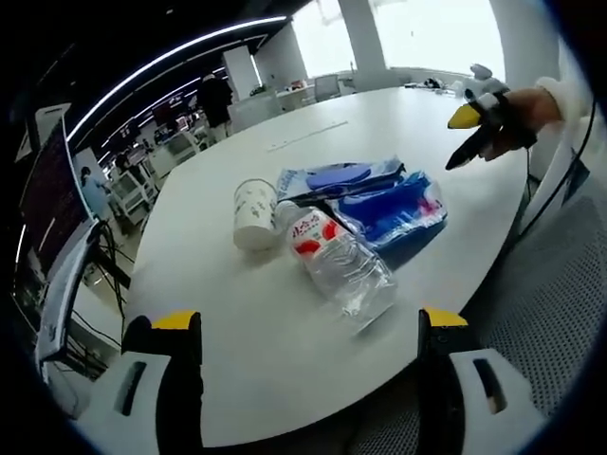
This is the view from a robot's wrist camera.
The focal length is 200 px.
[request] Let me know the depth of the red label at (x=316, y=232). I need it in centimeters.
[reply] 18.5 centimeters
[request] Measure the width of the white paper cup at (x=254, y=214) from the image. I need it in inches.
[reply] 2.0 inches
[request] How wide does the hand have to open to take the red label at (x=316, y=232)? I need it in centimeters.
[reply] 4.4 centimeters
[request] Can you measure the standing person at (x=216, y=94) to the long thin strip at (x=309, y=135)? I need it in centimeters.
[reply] 234.3 centimeters
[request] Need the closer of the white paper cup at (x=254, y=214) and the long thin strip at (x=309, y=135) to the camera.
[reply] the white paper cup
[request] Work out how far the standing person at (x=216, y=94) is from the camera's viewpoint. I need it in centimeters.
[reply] 199.2 centimeters
